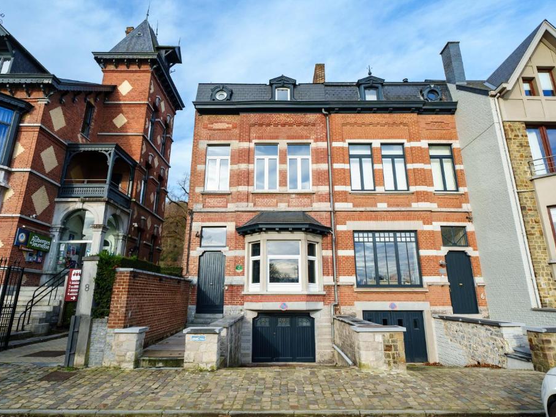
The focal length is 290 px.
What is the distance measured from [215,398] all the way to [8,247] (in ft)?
41.1

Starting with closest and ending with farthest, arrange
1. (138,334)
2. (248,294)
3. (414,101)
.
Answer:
(138,334) → (248,294) → (414,101)

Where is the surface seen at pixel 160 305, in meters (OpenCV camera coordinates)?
(-3.79, 3.12, 9.30)

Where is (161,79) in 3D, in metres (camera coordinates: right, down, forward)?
(-8.55, -9.47, 21.20)

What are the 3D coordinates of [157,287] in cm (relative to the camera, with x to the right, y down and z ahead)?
(-376, 246, 904)

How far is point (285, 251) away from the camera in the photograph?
38.9ft

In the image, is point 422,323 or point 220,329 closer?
point 220,329

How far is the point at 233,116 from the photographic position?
46.3 ft

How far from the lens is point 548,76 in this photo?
43.3 feet

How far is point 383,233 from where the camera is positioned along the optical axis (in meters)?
12.8

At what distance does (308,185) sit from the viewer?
13.4m

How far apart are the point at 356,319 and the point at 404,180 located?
6.97 metres

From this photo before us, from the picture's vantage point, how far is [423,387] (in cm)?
609

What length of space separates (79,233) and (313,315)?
13569 millimetres

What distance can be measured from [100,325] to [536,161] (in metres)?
16.6

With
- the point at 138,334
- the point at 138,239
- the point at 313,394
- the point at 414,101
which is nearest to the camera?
the point at 313,394

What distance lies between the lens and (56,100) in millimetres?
14822

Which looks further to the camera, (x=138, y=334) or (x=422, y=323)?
(x=422, y=323)

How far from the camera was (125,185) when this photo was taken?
1796 centimetres

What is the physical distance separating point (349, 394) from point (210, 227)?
8.89 m

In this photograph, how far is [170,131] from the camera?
23766 millimetres

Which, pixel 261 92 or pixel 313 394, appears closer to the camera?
pixel 313 394

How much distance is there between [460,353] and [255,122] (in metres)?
12.4
